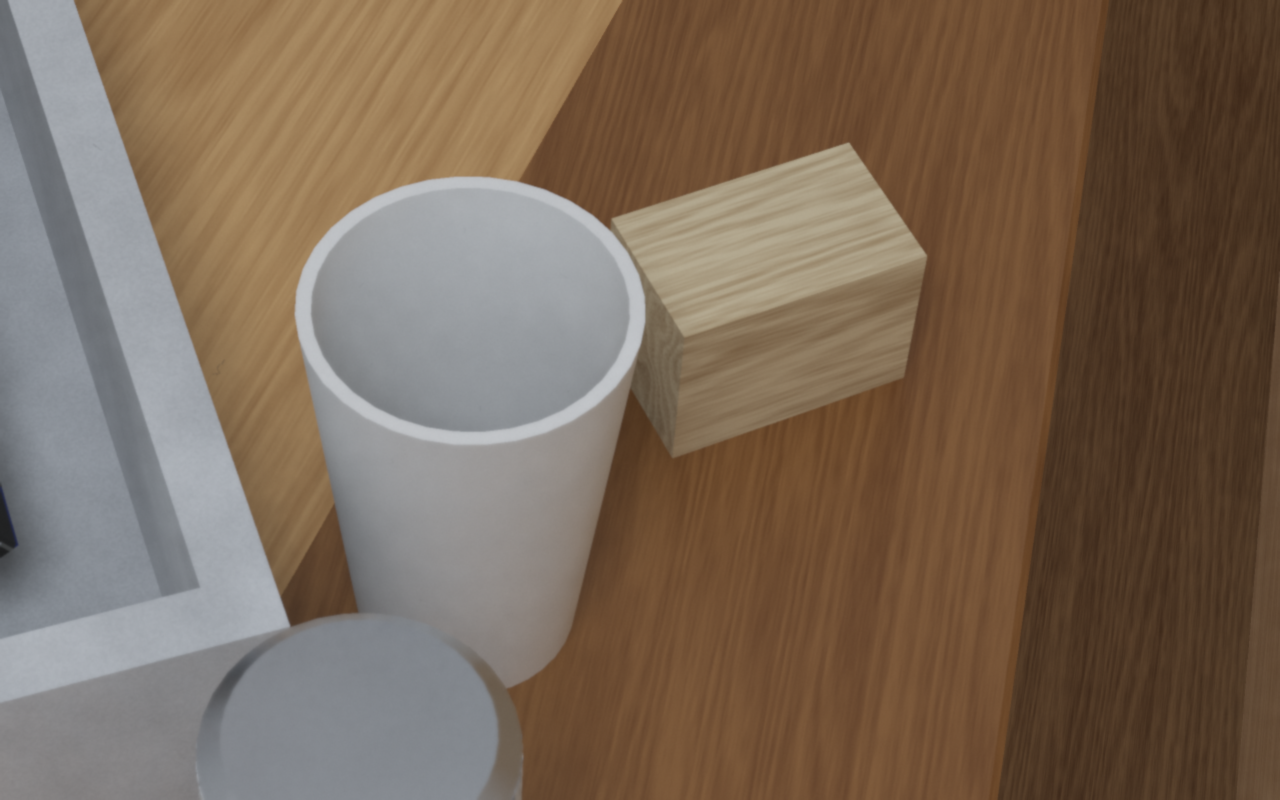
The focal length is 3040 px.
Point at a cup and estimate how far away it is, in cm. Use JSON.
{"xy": [470, 354], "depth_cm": 64.4}
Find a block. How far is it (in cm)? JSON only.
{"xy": [769, 297], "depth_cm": 67.3}
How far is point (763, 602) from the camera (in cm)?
67.5
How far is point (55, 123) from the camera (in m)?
0.651
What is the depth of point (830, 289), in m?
0.676
